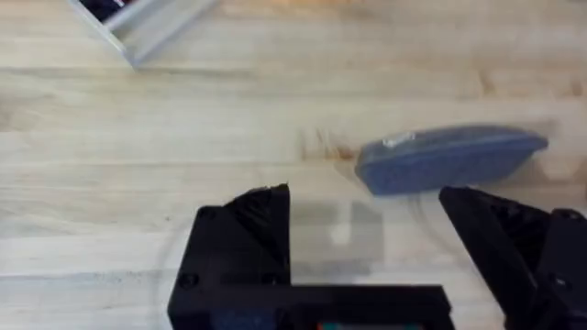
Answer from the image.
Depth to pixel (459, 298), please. Roughly 44.8cm.
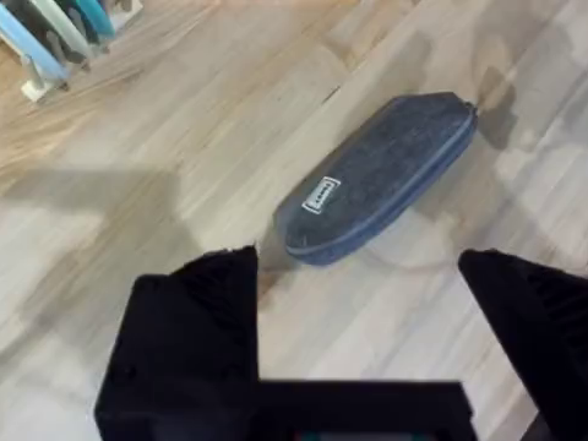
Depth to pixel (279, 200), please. Roughly 44.3cm.
